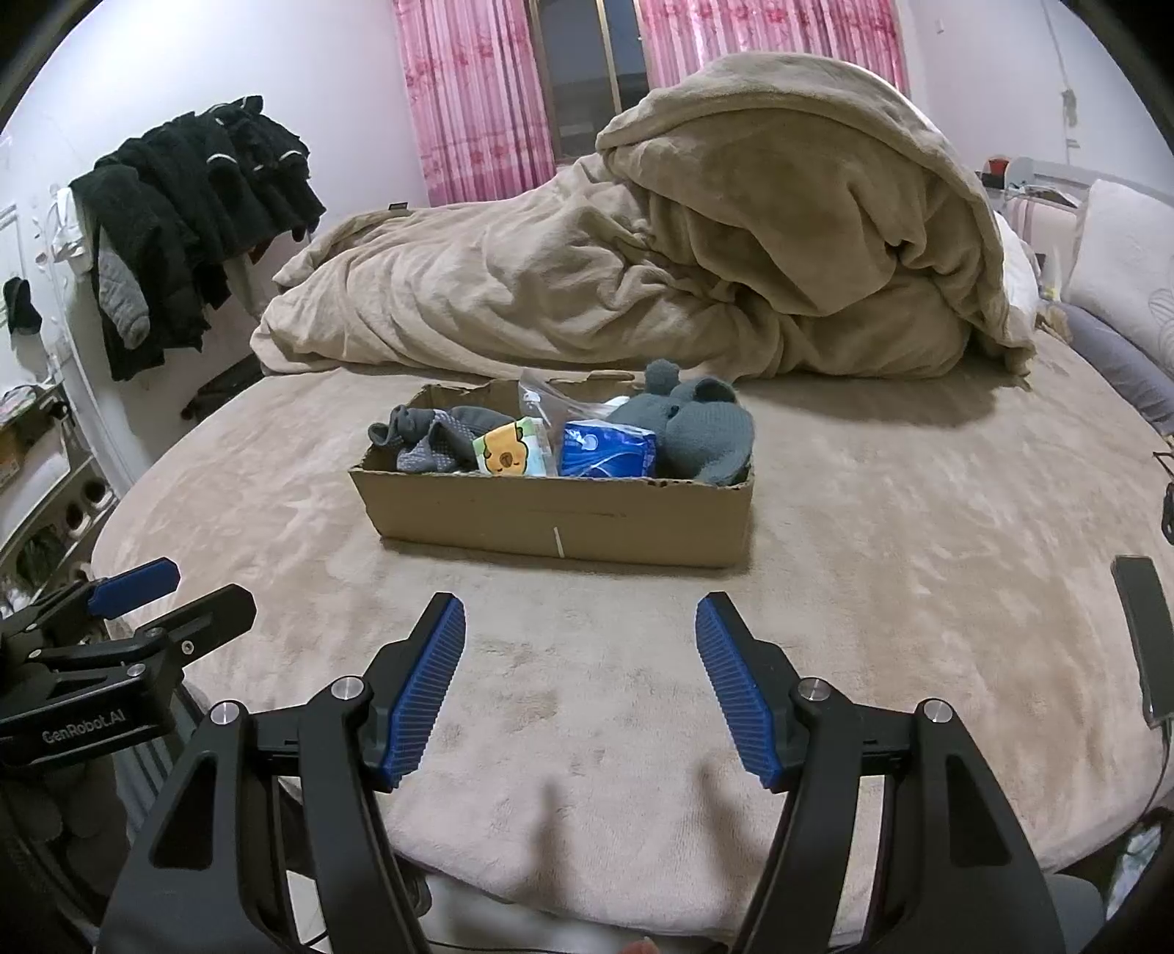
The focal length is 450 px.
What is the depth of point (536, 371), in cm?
49.8
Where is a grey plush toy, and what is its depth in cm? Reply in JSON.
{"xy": [698, 422], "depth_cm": 26.4}
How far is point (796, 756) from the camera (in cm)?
6.2
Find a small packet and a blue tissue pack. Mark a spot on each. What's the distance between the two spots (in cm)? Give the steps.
Small packet: at (515, 448), depth ~ 27.2 cm
Blue tissue pack: at (596, 448), depth ~ 27.6 cm
Offset in the image plane ~ 4.9 cm
Depth offset = 27.6 - 27.2 = 0.4 cm
Straight-line distance = sqrt(offset in the image plane**2 + depth offset**2) = sqrt(4.9**2 + 0.4**2) = 4.9 cm
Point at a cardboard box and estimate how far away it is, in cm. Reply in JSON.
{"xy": [577, 518], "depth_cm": 25.9}
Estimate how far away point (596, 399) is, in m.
0.344
